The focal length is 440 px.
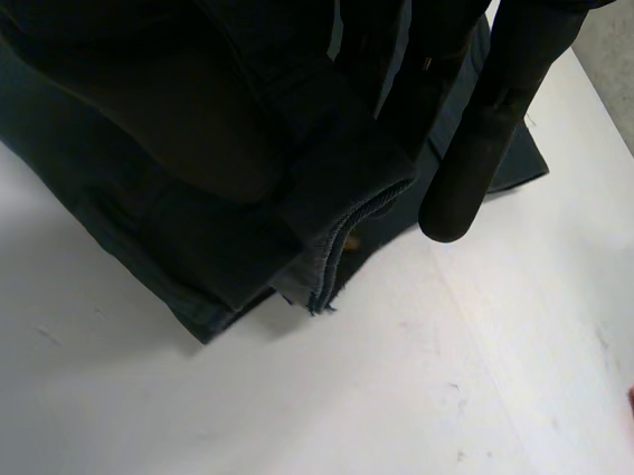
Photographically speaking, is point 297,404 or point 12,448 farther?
point 297,404

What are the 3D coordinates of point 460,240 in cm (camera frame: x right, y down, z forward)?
(9.4, 0.2, 29.0)

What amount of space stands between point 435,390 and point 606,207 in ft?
1.220

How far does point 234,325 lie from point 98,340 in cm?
5.0

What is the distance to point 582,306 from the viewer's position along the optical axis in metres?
0.358

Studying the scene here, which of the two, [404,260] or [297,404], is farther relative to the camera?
[404,260]

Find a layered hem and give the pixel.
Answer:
(327, 219)

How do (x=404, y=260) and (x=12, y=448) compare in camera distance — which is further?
(x=404, y=260)

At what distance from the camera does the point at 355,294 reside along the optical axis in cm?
22.1

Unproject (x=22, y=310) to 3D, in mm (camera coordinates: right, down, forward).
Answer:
(-92, 23, 136)

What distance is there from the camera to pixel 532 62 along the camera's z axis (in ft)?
0.345

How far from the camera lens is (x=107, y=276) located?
155 mm

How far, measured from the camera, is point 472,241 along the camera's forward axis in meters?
0.298

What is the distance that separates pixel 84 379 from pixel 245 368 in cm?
5.8

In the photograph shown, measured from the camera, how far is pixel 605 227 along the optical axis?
454 mm

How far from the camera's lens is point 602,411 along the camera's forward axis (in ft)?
1.046

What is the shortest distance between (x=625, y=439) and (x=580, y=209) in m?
0.208

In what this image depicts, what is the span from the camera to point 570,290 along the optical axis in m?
0.357
